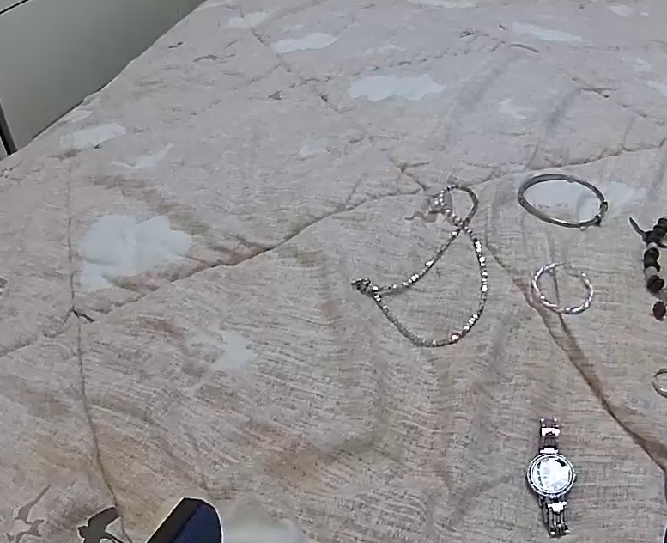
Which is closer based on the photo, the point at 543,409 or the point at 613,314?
the point at 543,409

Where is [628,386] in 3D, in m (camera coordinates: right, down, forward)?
(0.153, 0.057, 0.239)

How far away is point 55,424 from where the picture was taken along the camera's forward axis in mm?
277

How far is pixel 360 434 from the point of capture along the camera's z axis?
24.9 centimetres

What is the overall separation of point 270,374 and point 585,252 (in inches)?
8.31

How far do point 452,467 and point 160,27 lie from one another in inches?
57.63

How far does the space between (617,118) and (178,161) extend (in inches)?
16.74

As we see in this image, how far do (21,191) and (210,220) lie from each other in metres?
0.29

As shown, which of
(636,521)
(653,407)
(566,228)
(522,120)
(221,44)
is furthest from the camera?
(221,44)

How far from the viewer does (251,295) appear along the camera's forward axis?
1.083 ft

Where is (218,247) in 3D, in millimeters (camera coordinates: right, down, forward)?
(-81, -18, 367)

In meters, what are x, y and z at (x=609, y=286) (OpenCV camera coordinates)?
(0.166, 0.006, 0.290)

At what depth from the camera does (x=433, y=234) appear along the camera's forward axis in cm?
33.9

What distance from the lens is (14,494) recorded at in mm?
244

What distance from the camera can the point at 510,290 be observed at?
0.980 feet

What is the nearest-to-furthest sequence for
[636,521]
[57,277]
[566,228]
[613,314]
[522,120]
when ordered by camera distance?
1. [636,521]
2. [613,314]
3. [566,228]
4. [57,277]
5. [522,120]

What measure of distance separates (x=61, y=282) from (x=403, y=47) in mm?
514

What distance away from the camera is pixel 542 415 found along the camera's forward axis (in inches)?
9.41

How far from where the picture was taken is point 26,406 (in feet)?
0.95

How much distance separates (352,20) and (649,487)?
2.645 ft

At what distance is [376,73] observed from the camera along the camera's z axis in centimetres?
59.7

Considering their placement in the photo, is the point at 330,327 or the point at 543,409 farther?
the point at 330,327

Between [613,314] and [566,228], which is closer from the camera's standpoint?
[613,314]
